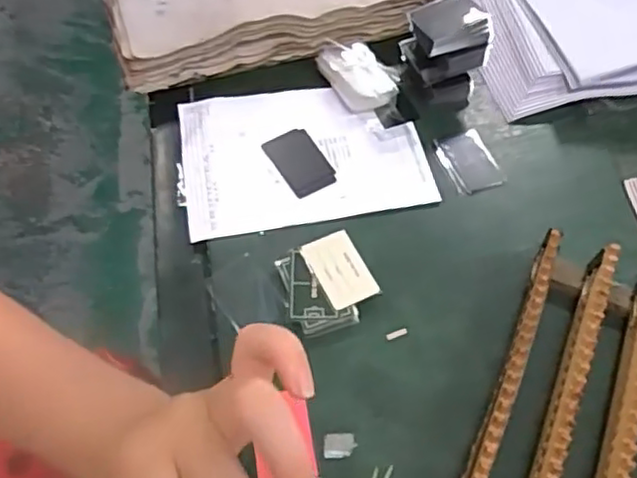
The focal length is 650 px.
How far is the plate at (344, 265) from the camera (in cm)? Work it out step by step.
Edges: (318, 238), (357, 304)
Physical size ≈ 8.4 cm
Size in the image = √((357 - 318)² + (304 - 238)²) = 77 px
Distance from the camera = focal length · physical size / size in the image = 650 · 8.4 / 77 = 70.9 cm
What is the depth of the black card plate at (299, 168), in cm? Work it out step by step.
Edges: (280, 134), (320, 190)
Physical size ≈ 8.8 cm
Size in the image = √((320 - 280)² + (190 - 134)²) = 69 px
Distance from the camera = focal length · physical size / size in the image = 650 · 8.8 / 69 = 82.9 cm
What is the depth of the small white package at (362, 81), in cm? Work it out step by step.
Edges: (328, 44), (384, 107)
Physical size ≈ 11.4 cm
Size in the image = √((384 - 328)² + (107 - 44)²) = 84 px
Distance from the camera = focal length · physical size / size in the image = 650 · 11.4 / 84 = 88.2 cm
